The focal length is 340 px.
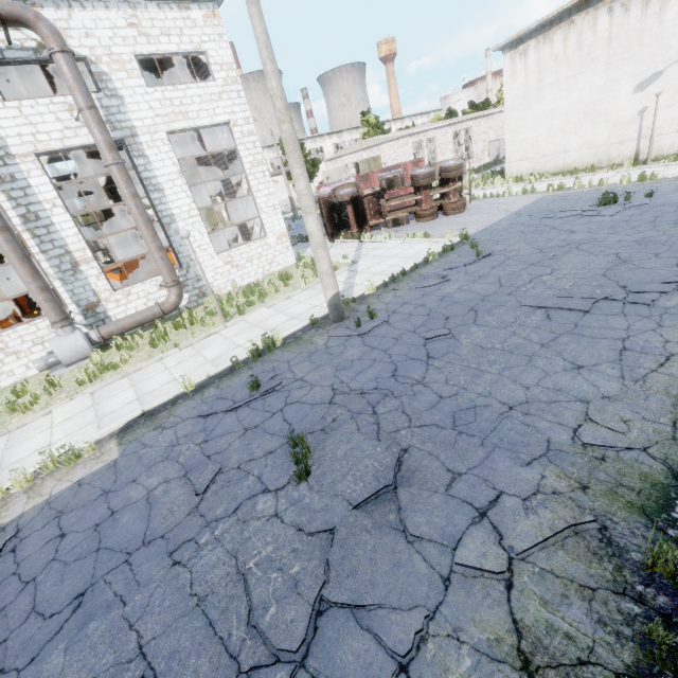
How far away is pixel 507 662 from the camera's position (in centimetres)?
289

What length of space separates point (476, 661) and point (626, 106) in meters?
26.3

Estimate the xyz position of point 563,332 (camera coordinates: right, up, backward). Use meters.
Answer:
(4.54, 0.14, -6.88)

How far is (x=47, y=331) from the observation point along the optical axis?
41.9 ft

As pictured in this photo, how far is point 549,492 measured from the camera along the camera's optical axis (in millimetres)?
4086

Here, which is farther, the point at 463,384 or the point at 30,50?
the point at 30,50

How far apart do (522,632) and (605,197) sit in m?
16.2

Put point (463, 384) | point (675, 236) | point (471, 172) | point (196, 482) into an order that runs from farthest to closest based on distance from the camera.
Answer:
point (471, 172) > point (675, 236) > point (463, 384) > point (196, 482)

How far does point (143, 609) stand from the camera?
13.3 ft

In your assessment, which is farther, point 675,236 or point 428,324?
point 675,236

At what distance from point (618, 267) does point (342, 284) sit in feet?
27.2

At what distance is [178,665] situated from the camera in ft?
11.3

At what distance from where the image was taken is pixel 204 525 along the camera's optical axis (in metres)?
4.88

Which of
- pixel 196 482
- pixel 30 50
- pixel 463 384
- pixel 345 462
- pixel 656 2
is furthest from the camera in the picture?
pixel 656 2

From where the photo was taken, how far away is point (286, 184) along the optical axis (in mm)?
36594

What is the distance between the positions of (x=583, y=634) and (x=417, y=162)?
2718 centimetres

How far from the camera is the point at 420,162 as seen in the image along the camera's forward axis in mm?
24891

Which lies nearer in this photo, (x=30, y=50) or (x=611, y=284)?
(x=611, y=284)

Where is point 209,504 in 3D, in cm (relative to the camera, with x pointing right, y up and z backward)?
(-199, -254, -520)

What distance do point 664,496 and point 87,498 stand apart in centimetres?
844

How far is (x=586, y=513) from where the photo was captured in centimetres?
369

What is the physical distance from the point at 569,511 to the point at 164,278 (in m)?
14.6

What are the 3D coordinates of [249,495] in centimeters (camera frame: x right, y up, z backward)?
(-137, -239, -518)
